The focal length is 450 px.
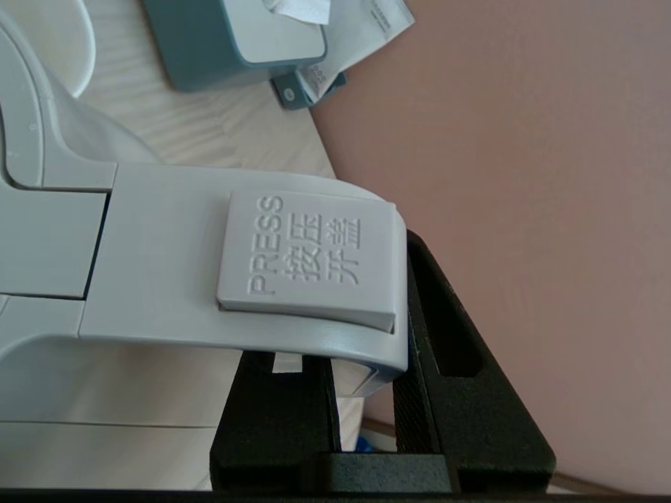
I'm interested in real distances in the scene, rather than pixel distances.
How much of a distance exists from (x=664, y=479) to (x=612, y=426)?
11.1 cm

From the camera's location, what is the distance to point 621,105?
389mm

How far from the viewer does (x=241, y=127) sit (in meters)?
0.435

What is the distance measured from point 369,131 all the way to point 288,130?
9.4 centimetres

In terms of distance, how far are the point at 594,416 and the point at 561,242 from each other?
0.284 meters

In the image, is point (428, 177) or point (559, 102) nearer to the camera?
point (559, 102)

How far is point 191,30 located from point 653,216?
1.440 ft

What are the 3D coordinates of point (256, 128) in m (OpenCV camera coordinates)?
(-0.081, -0.124, 0.450)

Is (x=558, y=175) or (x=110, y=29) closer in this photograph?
(x=110, y=29)

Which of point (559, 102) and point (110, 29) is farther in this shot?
point (559, 102)

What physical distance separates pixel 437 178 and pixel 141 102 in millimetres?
314

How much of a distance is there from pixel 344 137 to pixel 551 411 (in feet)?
1.583

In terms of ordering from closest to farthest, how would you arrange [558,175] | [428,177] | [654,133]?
1. [654,133]
2. [558,175]
3. [428,177]

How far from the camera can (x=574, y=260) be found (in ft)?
1.619

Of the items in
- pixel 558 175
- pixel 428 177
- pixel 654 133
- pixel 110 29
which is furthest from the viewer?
pixel 428 177

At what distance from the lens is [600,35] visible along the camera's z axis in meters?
0.366

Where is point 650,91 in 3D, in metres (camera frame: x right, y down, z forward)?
(0.257, -0.131, 0.374)

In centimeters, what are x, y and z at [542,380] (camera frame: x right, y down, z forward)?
(28.0, 17.5, 61.8)

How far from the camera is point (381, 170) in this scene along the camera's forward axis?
0.537 meters

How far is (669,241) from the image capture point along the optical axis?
43.6 cm

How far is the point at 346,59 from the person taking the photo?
0.439m

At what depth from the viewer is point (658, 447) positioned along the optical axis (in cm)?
59.4

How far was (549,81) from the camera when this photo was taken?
15.85 inches
